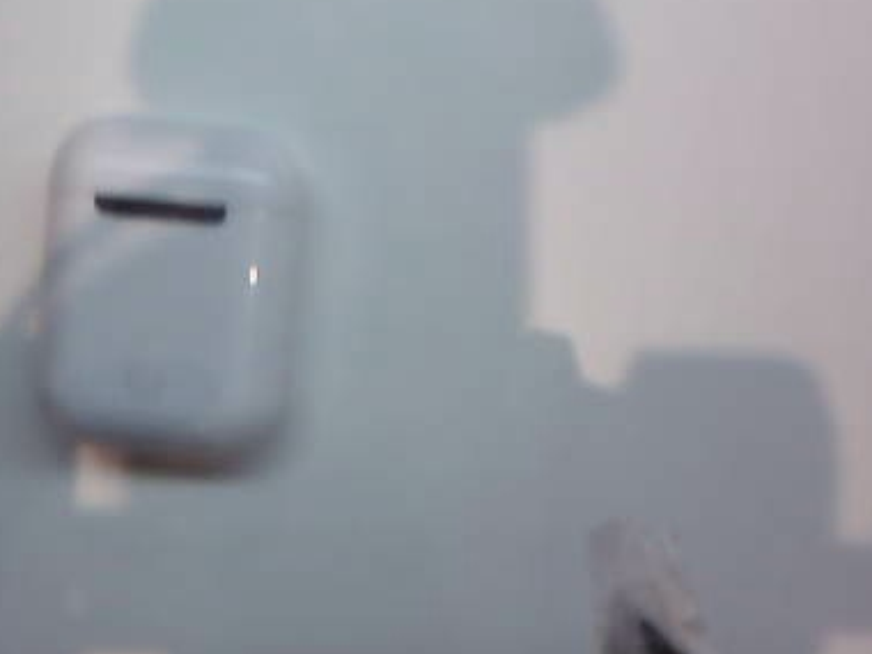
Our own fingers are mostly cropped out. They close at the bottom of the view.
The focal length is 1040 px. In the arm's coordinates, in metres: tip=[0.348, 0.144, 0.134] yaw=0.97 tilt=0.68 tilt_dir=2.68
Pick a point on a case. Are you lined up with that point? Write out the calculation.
Case: pixel (170, 290)
Where the gripper would land if lowered vertically: (304, 487)
Error right in the image ≈ -0.020 m
Error up in the image ≈ 0.034 m
Image right, in the arm's axes = (cos(yaw), sin(yaw)) = (cos(0.97), sin(0.97)) = (0.565, 0.825)
Image up, in the arm's axes = (-sin(yaw), cos(yaw)) = (-0.825, 0.565)
Move = error right × image right + error up × image up = -0.020 × (0.565, 0.825) + 0.034 × (-0.825, 0.565) = (-0.039, 0.003) m
Target = tip + move = (0.348, 0.144) + (-0.039, 0.003) = (0.309, 0.147) m
Distance to move = √((-0.039)² + 0.003²) = 0.039 m
Lined up (within 0.02 m)? 0.039 ≥ 0.02, so no
